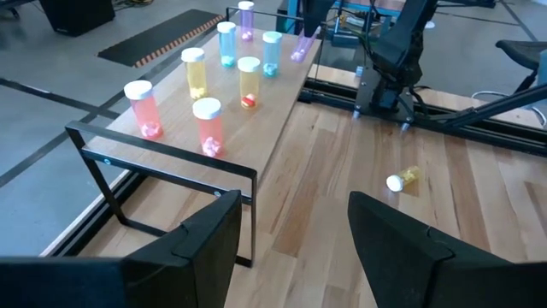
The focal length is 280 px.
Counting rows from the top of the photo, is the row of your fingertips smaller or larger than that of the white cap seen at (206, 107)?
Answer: larger
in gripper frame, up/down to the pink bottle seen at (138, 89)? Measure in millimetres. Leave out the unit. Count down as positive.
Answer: -24
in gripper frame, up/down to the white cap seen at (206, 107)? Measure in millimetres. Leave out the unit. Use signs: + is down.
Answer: -10
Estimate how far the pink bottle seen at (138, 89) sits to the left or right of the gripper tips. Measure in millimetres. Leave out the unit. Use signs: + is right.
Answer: -149
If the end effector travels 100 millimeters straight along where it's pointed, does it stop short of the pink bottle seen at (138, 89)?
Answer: yes
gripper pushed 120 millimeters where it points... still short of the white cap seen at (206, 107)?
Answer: yes
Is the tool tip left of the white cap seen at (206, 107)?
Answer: no
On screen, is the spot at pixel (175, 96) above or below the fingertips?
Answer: above
